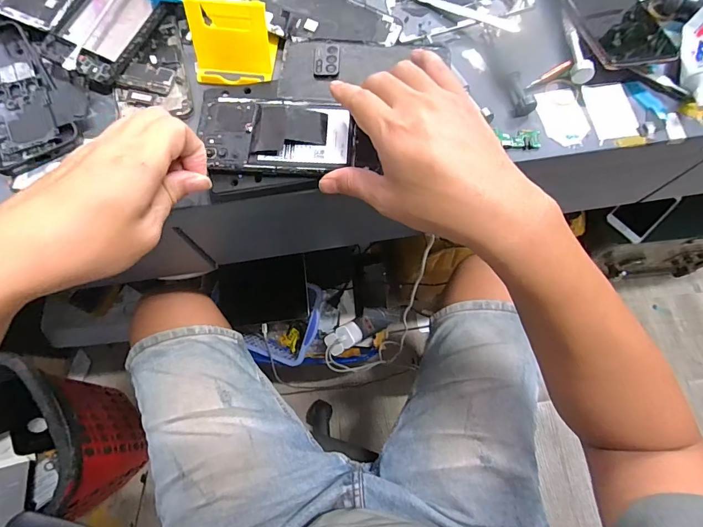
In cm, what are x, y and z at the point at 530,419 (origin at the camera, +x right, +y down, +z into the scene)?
(21.8, 19.0, 46.7)

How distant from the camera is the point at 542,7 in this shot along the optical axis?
400 millimetres

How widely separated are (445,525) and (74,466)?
0.573 metres

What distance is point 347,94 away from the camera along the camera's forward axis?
11.25 inches

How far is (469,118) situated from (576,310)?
0.148 meters

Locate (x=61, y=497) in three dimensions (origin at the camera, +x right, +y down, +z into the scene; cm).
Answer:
(-44.2, 35.7, 58.3)

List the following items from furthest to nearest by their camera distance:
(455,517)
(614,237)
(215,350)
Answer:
(614,237) → (215,350) → (455,517)

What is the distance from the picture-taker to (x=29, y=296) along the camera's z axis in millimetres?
224

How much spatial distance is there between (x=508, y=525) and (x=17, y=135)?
61.7 cm

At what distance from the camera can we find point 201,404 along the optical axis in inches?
18.17

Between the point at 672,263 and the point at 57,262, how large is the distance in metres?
1.348

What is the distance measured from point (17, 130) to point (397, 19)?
0.367 metres

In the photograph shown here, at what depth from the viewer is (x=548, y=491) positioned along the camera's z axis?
34.85 inches

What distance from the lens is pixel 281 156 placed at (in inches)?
12.52

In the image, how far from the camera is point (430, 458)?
46.7 cm

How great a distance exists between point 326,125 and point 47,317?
0.980 metres

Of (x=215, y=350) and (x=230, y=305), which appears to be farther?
(x=230, y=305)

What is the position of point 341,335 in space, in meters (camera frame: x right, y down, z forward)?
(-0.019, 0.141, 0.745)

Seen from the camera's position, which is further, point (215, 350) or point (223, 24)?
point (215, 350)

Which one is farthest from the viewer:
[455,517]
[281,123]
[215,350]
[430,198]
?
[215,350]

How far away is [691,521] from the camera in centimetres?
24.7

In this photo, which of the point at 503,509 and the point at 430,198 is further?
the point at 503,509

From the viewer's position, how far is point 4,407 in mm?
610
